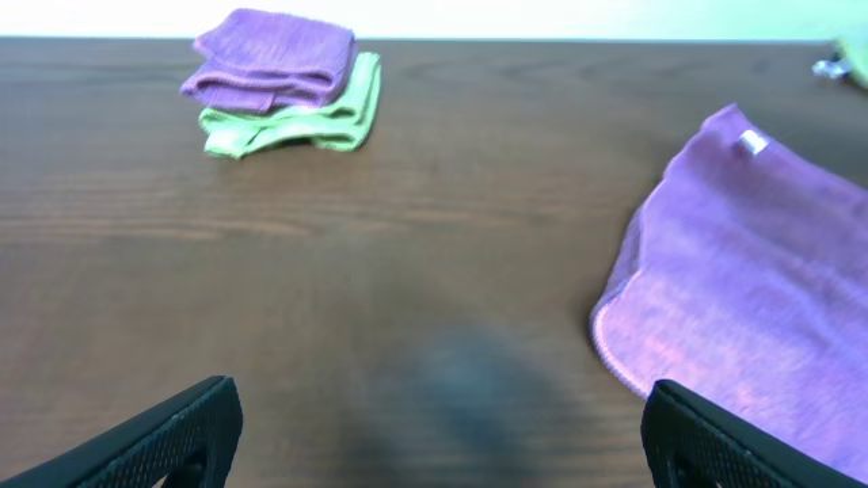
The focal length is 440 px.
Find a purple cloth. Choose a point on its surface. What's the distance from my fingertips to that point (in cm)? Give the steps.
Where the fingertips would meet: at (432, 400), depth ≈ 9.5 cm
Purple cloth: at (278, 54), depth ≈ 37.3 cm
Ahead = object depth - fingertip depth = 37.3 - 9.5 = 27.8 cm
Right of the fingertips ≈ -13.4 cm
Down from the fingertips ≈ -19.6 cm
Distance = sqrt(ahead^2 + right^2 + down^2) = sqrt(27.8^2 + (-13.4)^2 + (-19.6)^2) = 36.6 cm
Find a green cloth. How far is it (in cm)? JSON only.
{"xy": [332, 124], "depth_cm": 37.3}
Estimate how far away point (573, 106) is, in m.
0.464
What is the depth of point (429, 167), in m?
0.375
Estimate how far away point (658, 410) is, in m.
0.090
